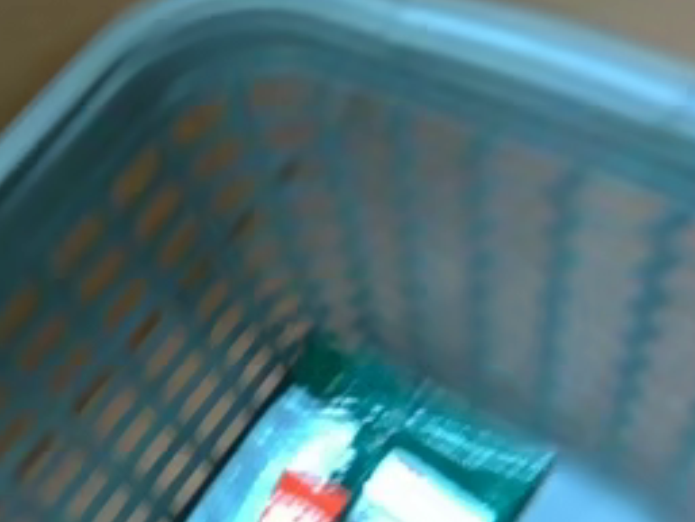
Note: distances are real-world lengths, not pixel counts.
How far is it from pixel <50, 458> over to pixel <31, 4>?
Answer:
20.2 cm
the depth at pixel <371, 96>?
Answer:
32.1 cm
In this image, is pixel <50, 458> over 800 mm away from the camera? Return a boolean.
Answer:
false
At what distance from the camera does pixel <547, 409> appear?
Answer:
43.5 cm
